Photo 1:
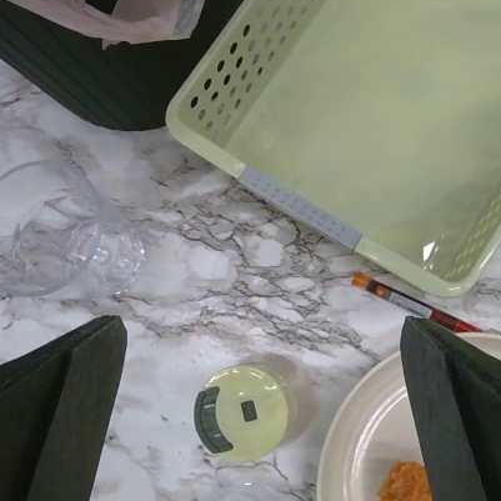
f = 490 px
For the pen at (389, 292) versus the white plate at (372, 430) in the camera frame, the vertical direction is up.
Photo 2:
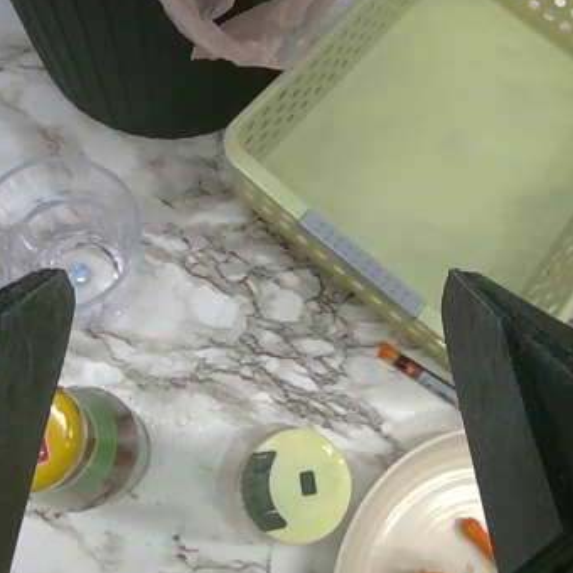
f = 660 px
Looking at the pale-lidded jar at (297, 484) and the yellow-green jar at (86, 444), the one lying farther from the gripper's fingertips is the pale-lidded jar.
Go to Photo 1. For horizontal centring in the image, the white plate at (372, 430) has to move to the left.
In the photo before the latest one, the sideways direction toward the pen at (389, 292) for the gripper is right.
